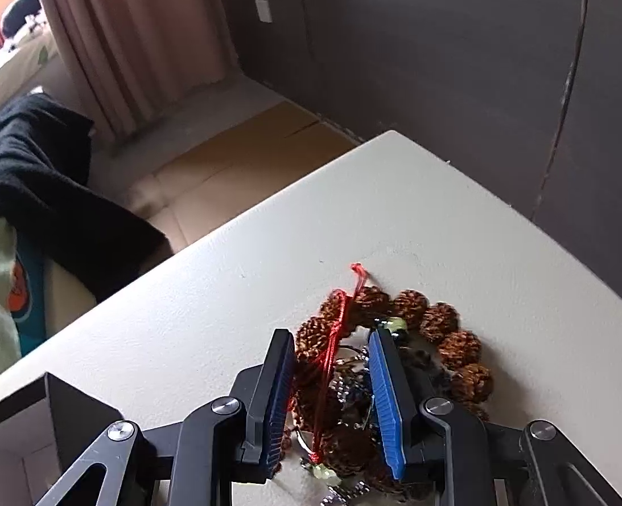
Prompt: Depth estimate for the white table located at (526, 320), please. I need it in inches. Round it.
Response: roughly 6 in

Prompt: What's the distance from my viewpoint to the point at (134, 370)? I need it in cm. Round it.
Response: roughly 18 cm

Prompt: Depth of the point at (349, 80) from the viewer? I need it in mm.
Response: roughly 834 mm

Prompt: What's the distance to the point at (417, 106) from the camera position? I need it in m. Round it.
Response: roughly 0.68 m

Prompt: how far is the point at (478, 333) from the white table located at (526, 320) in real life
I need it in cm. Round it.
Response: roughly 3 cm

